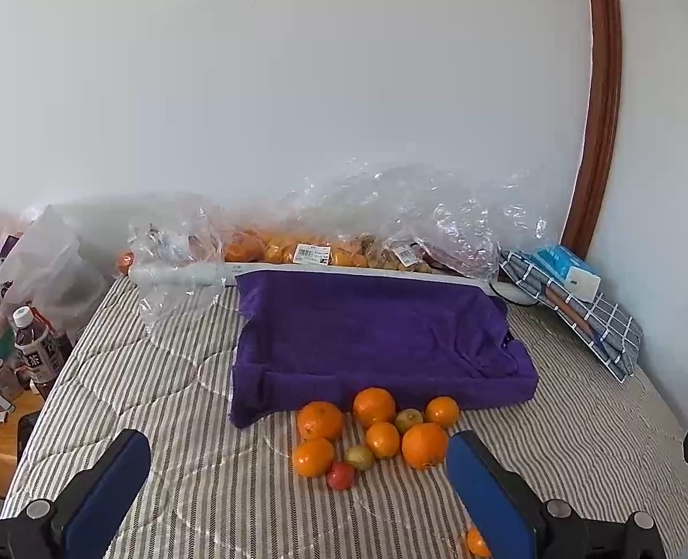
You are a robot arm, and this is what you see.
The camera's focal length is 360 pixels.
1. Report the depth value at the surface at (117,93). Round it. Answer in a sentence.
It's about 47 centimeters away.
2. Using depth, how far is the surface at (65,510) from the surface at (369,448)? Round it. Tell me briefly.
About 27 centimeters apart.
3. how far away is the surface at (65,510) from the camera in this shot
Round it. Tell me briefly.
Close to 5 centimeters.
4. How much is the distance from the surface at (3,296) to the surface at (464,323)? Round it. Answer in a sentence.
The distance is about 73 centimeters.
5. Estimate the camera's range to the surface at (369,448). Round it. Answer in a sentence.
It's about 29 centimeters away.
